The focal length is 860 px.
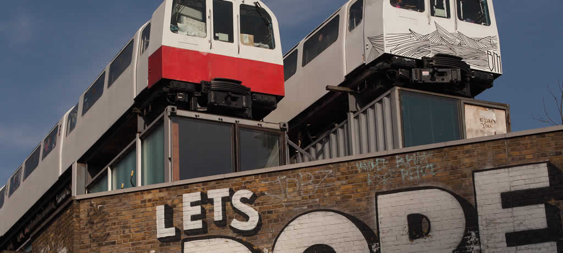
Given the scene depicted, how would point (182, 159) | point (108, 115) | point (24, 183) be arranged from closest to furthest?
point (182, 159), point (108, 115), point (24, 183)

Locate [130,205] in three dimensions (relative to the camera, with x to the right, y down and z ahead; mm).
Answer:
(-3441, 1811, 19625)

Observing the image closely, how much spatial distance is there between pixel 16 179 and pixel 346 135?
18.5m

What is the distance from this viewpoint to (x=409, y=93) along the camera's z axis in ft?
76.6

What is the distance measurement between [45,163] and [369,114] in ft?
48.6

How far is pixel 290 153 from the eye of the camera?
27562mm

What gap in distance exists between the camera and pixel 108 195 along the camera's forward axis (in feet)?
65.5

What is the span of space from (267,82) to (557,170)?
9.90 meters

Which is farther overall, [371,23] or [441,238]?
[371,23]

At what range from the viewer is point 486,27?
24.9 meters

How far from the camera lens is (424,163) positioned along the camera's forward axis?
59.1 ft

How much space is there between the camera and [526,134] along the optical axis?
17.3m

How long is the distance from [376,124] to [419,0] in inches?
147

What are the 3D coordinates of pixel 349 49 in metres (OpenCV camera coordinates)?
(1.97, -2.24, 24.94)

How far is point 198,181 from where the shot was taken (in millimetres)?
19375

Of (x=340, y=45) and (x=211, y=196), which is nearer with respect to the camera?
(x=211, y=196)

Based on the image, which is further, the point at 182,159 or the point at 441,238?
the point at 182,159

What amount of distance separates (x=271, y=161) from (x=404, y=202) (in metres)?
6.11

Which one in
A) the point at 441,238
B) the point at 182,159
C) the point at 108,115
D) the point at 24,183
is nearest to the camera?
the point at 441,238

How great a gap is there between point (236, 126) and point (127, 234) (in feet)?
15.7

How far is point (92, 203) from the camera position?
2008cm

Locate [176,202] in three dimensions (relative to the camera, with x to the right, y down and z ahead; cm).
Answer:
(-235, 170, 1933)

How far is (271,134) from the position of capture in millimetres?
23516
